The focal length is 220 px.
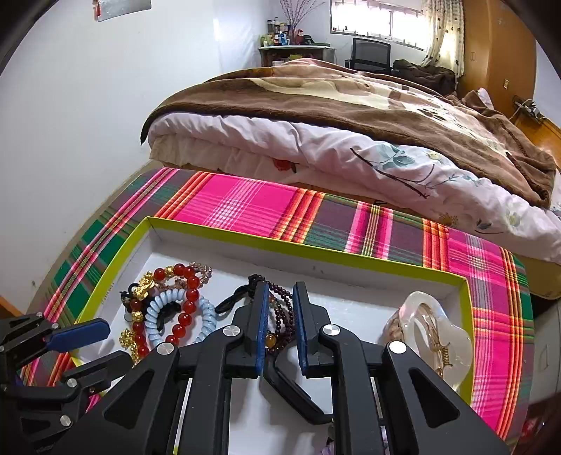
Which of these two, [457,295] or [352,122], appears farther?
[352,122]

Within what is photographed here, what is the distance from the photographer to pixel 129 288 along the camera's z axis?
143 millimetres

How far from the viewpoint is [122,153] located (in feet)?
3.266

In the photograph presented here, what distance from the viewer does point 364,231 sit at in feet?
0.630

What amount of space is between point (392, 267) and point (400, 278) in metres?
0.011

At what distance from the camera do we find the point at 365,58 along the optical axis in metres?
1.609

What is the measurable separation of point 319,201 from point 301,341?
166 millimetres

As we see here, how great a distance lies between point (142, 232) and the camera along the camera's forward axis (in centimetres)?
17.3

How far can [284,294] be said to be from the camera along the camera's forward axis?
5.61 inches

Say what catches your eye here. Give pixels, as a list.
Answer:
- clear glass dish (431, 336)
- dark garnet bead strand (281, 315)
- black band (291, 389)

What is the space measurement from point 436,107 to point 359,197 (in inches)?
35.88

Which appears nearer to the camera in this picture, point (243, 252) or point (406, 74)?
point (243, 252)

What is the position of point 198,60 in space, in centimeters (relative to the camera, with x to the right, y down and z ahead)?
(-62.4, -135.9, 117.2)

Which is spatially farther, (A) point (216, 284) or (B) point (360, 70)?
(B) point (360, 70)

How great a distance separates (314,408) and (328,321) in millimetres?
57

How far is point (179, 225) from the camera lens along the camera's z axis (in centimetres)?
16.9

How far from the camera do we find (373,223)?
19.8cm

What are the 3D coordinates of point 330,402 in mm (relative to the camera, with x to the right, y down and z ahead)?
(32, 105, 102)
